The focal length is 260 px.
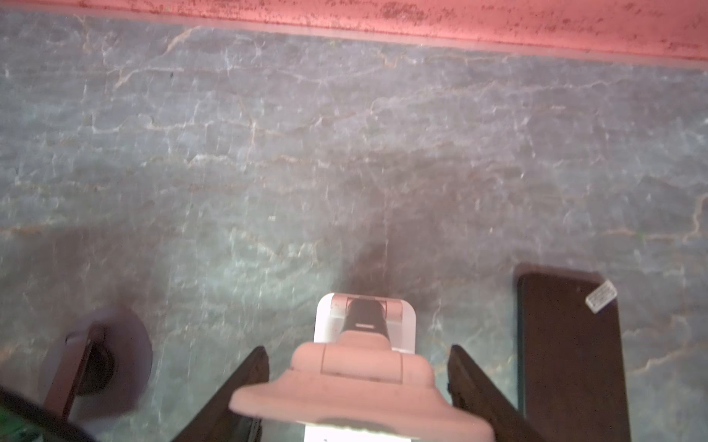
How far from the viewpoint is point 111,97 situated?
0.911 feet

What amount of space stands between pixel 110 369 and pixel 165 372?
41 millimetres

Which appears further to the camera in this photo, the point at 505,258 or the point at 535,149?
the point at 535,149

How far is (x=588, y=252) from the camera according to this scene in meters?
0.224

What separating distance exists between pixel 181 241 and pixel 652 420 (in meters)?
0.394

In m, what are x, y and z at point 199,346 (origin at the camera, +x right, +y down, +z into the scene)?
(-0.123, 0.094, 0.208)

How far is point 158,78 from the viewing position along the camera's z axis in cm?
28.4

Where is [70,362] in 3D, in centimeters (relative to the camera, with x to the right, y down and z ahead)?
(-20.3, 9.5, 18.6)

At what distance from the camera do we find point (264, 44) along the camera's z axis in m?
0.296

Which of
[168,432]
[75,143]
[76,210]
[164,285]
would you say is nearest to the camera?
[168,432]

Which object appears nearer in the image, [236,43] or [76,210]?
[76,210]

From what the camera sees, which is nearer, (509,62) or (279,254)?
(279,254)

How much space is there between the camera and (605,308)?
20.3 cm

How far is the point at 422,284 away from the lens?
0.218 m

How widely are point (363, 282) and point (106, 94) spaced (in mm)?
337

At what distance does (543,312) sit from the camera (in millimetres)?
205

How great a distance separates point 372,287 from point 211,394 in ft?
0.471

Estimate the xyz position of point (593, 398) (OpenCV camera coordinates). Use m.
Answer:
(0.174, 0.120, 0.190)

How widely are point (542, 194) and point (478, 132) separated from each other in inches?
3.16

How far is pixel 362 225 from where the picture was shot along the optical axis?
0.233 metres

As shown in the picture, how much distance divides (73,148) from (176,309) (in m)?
0.201

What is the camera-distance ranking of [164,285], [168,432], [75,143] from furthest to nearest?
[75,143], [164,285], [168,432]

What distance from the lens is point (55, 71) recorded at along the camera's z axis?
0.950ft
